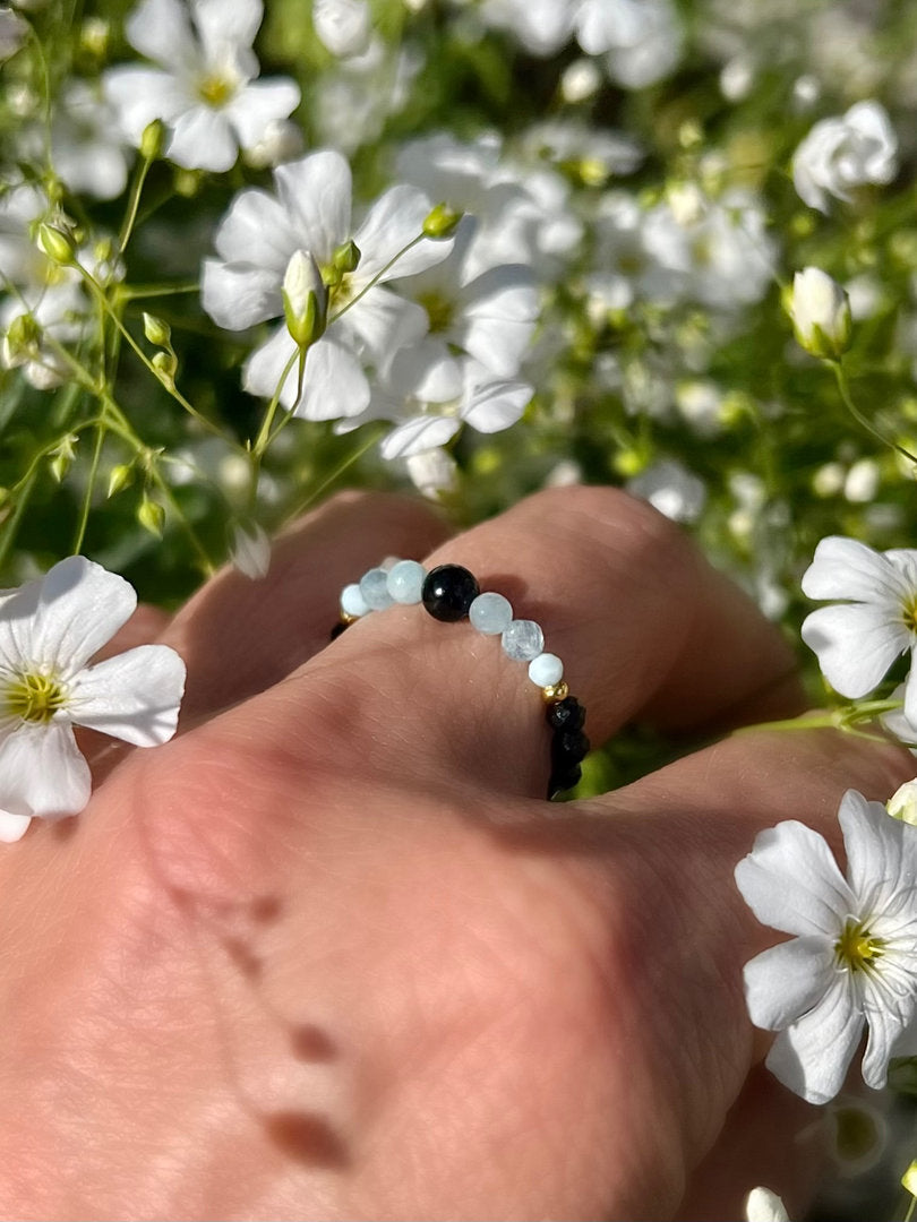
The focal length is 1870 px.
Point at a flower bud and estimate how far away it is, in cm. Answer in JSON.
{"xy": [305, 300], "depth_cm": 14.4}
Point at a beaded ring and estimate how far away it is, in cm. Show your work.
Location: (488, 621)
Opposite edges: (380, 565), (589, 741)
Size in pixels = √((589 - 380)² + (741 - 565)²) = 273 px
Actual size ≈ 2.2 cm
Distance = focal length · actual size / size in pixels = 1870 · 2.2 / 273 = 15.1 cm
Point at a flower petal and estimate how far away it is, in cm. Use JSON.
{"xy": [820, 1044], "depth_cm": 13.7}
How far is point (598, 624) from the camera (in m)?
0.161
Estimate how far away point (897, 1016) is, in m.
0.140
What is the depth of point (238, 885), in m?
0.131
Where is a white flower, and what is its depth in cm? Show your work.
Location: (349, 290)
Opposite edges: (319, 419), (322, 151)
Size in pixels = √((322 - 319)² + (419 - 151)²) = 268 px
Actual size ≈ 2.3 cm
Distance = focal length · actual size / size in pixels = 1870 · 2.3 / 268 = 16.0 cm
